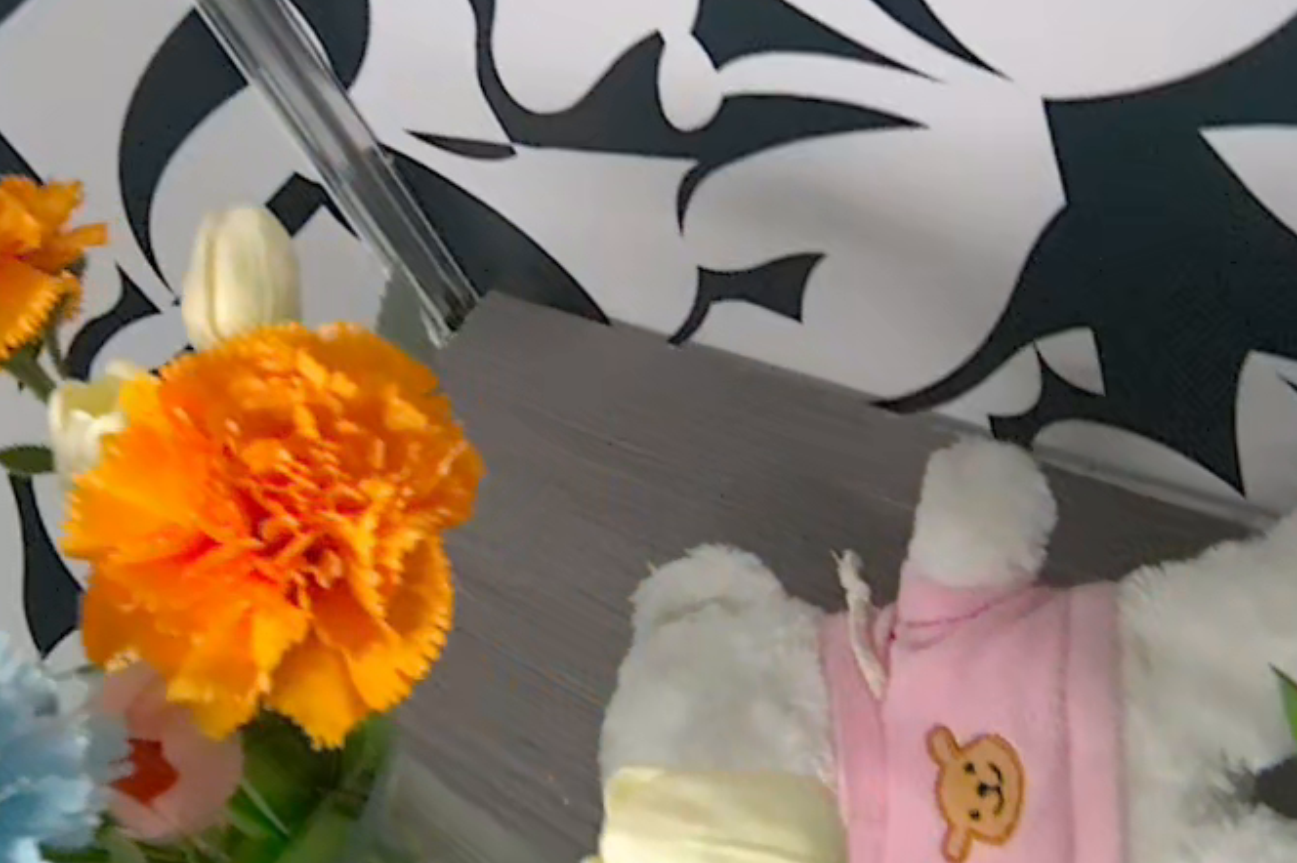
[request] How far back from the lens is the cream tulip at (x=721, y=848)?
A) 14 cm
B) 49 cm
C) 32 cm
D) 21 cm
[reply] D)
[request] Give me the width of the orange marigold at (x=266, y=506), please.
A) 2 cm
B) 7 cm
C) 4 cm
[reply] B)
[request] Which one is closer up, the plush bunny at (x=1034, y=742) or the orange marigold at (x=266, y=506)?
A) the orange marigold
B) the plush bunny
[reply] A)
[request] How far apart are the orange marigold at (x=266, y=506) and the plush bunny at (x=1034, y=742) in real space, point to point?
A) 11 cm
B) 7 cm
C) 27 cm
D) 17 cm
[reply] C)
